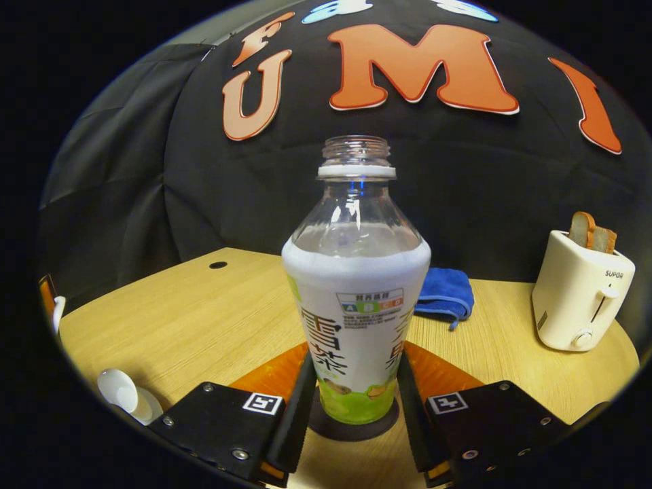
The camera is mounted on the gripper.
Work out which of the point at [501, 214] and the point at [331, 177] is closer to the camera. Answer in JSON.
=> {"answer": "point at [331, 177]"}
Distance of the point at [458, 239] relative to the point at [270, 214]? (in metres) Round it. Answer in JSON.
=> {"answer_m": 0.43}
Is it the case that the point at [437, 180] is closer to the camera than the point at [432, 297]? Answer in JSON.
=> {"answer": false}
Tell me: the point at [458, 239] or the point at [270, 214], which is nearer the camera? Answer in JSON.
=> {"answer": "point at [458, 239]"}
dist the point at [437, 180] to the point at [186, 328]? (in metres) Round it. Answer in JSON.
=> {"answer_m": 0.54}
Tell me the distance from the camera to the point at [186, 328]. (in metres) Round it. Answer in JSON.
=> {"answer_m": 0.30}
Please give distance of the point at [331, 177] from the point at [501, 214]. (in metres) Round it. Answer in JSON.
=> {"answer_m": 0.39}
